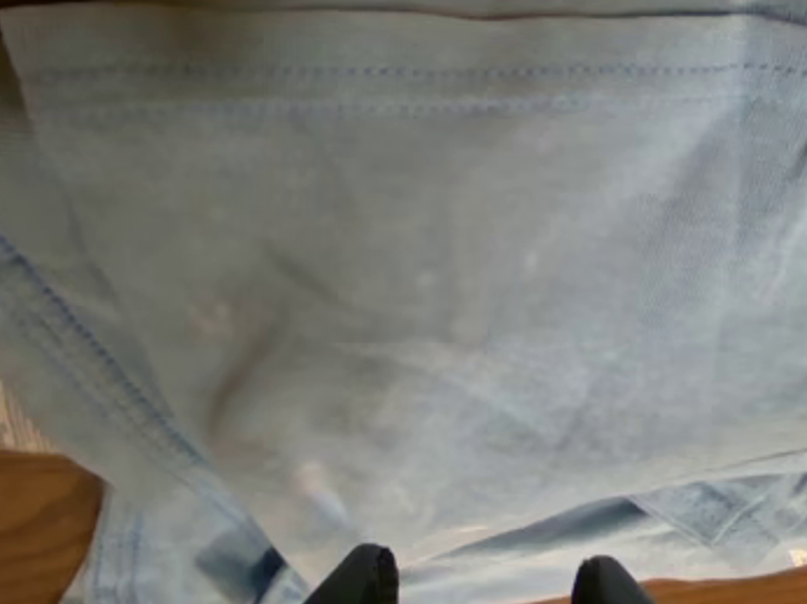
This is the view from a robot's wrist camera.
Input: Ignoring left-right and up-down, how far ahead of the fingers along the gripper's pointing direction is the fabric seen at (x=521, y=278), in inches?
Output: 3.0 inches
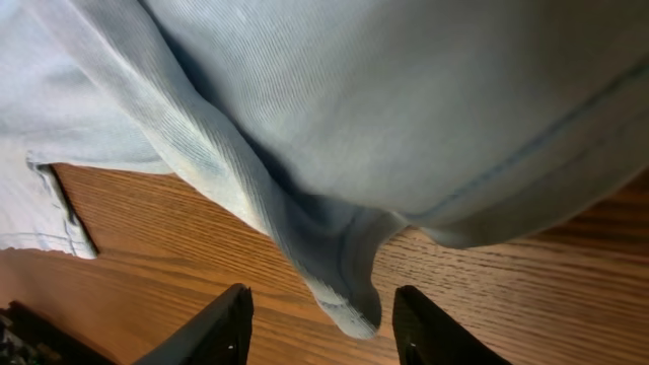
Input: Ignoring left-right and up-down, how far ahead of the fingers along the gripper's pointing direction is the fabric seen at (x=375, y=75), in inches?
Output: 0.9 inches
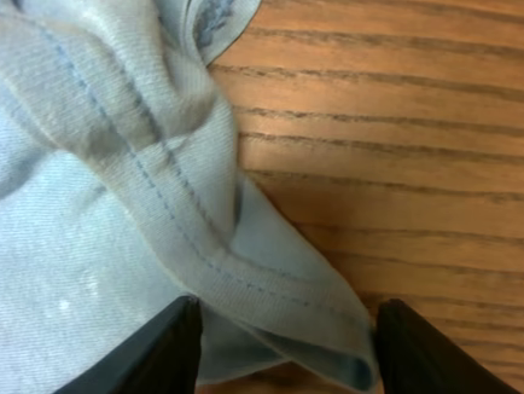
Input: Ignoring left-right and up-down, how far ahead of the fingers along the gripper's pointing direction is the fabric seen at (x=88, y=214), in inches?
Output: 0.7 inches
